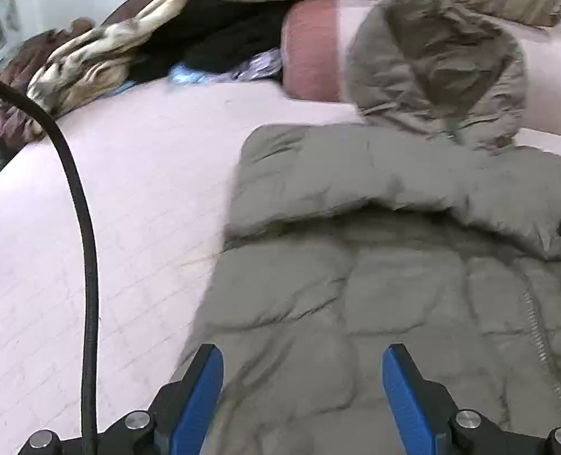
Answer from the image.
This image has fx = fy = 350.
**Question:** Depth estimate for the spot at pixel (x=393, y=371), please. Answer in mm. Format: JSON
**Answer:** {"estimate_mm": 97}

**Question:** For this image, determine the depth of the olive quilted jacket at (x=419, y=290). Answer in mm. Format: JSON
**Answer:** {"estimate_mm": 226}

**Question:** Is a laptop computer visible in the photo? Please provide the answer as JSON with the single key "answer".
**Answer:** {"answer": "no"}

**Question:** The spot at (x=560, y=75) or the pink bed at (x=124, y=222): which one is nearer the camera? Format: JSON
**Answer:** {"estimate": "pink bed"}

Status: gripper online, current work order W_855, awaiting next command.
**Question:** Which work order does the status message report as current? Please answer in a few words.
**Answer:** Work order W_855

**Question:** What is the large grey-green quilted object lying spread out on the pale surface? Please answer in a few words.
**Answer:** A quilted jacket

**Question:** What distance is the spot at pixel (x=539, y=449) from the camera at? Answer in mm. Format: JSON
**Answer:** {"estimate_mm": 54}

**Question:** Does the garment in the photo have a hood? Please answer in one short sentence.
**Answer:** Yes, the garment has a hood.

